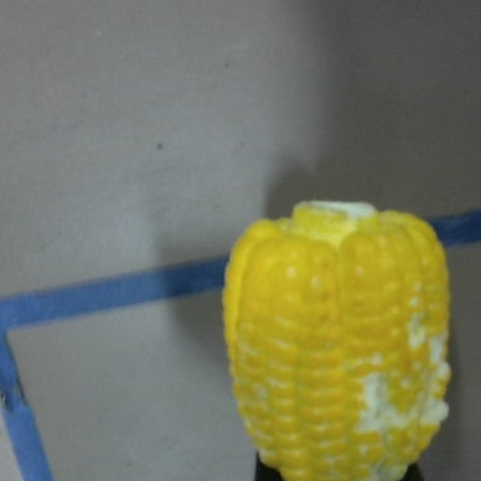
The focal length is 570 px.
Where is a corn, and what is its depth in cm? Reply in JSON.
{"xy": [336, 294], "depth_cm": 11.7}
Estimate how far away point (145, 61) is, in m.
0.156
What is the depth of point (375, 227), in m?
0.123
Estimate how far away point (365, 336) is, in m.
0.120
